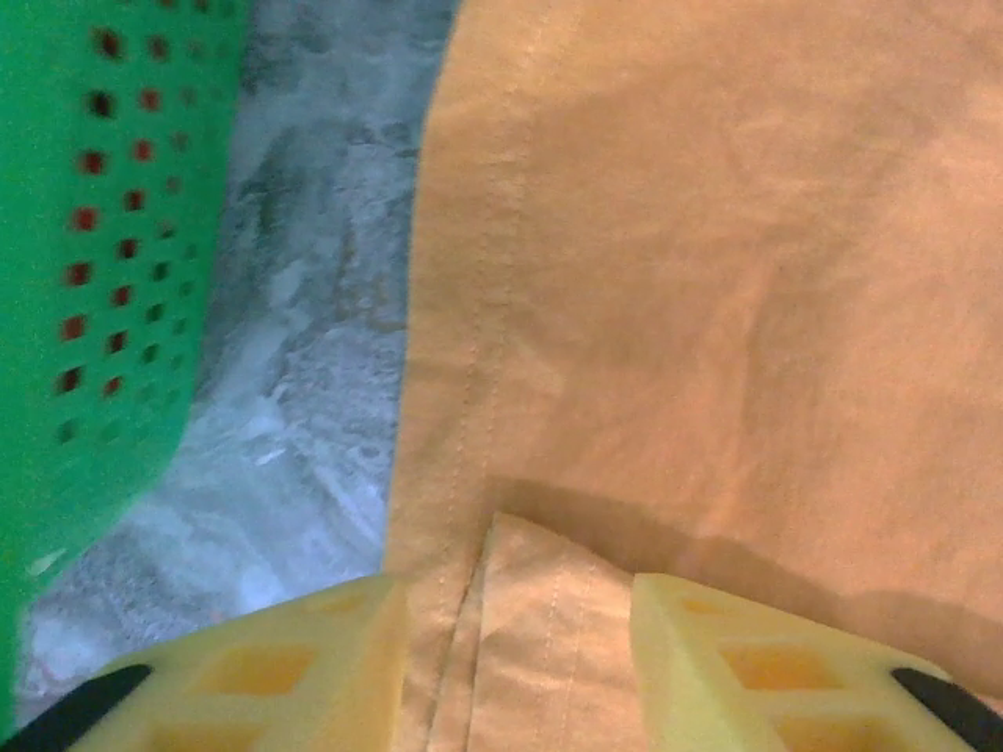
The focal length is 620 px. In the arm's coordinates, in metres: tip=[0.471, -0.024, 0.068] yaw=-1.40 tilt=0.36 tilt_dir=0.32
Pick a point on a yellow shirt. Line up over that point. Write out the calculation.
Yellow shirt: at (706, 267)
Spot straight below the gripper: (529, 510)
Offset right in the picture ≈ 0.038 m
Offset up in the picture ≈ 0.054 m
Picture right, in the arm's axes = (cos(yaw), sin(yaw)) = (cos(-1.40), sin(-1.40)) = (0.170, -0.985)
Picture up, in the arm's axes = (-sin(yaw), cos(yaw)) = (0.985, 0.170)
Move = offset right × picture right + offset up × picture up = 0.038 × (0.170, -0.985) + 0.054 × (0.985, 0.170) = (0.060, -0.028) m
Target = tip + move = (0.471, -0.024) + (0.060, -0.028) = (0.531, -0.052) m
Length of the move = √(0.060² + (-0.028)²) = 0.066 m
Lined up before the move (within 0.02 m)? 0.066 ≥ 0.02, so no
